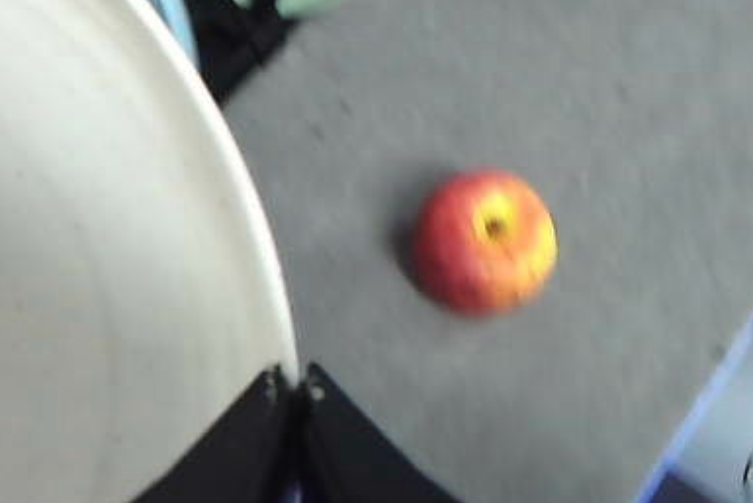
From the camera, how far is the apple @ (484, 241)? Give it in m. Around 0.447 m.
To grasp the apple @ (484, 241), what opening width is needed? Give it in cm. Best guess: 7.2 cm.
